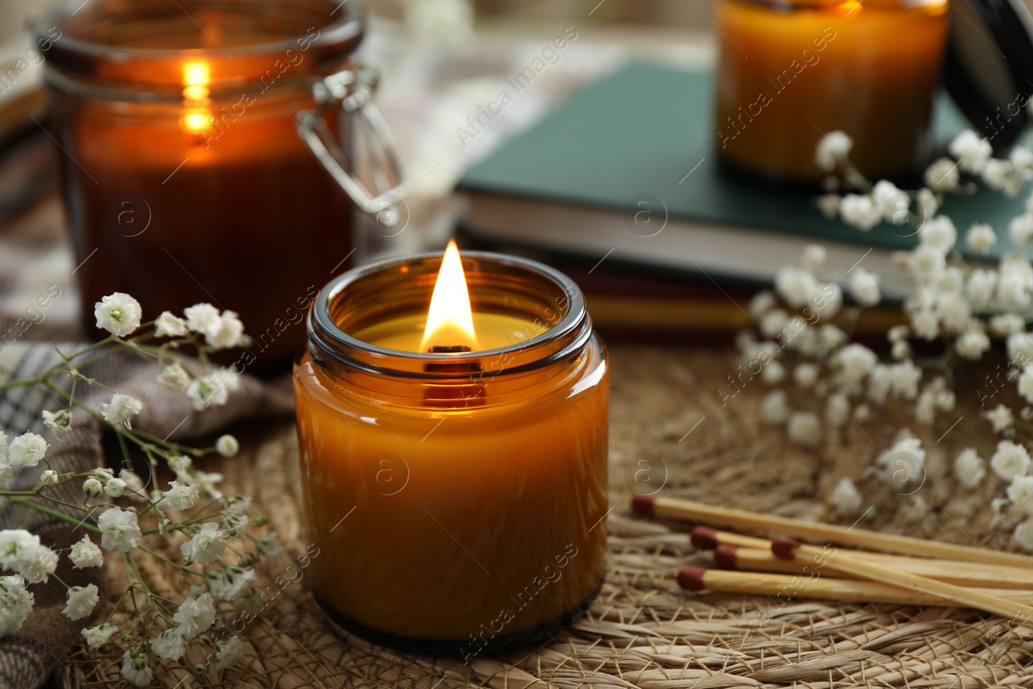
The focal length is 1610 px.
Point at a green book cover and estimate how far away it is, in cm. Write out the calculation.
Location: (681, 162)
Edges: (490, 154), (1020, 212)
Apparent size = sqrt((1020 - 490)^2 + (212 - 154)^2) = 533 px
True size: about 17.6 cm
Depth = focal length * true size / apparent size = 1610 * 17.6 / 533 = 53.2 cm
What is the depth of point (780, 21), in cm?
48.2
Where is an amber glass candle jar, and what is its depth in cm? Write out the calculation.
Location: (452, 458)
Edges: (437, 259), (465, 656)
Apparent size = sqrt((465 - 437)^2 + (656 - 259)^2) = 398 px
True size: about 8.6 cm
Depth = focal length * true size / apparent size = 1610 * 8.6 / 398 = 34.8 cm
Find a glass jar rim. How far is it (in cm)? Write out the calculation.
Location: (449, 363)
Edges: (307, 327), (590, 317)
Apparent size = sqrt((590 - 307)^2 + (327 - 317)^2) = 283 px
True size: about 6.1 cm
Depth = focal length * true size / apparent size = 1610 * 6.1 / 283 = 34.7 cm
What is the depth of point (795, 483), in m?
0.428
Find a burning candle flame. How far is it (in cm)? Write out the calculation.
Location: (449, 308)
Edges: (449, 348), (452, 242)
Apparent size = sqrt((452 - 449)^2 + (348 - 242)^2) = 106 px
True size: about 2.4 cm
Depth = focal length * true size / apparent size = 1610 * 2.4 / 106 = 36.5 cm
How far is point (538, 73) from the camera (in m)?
0.698
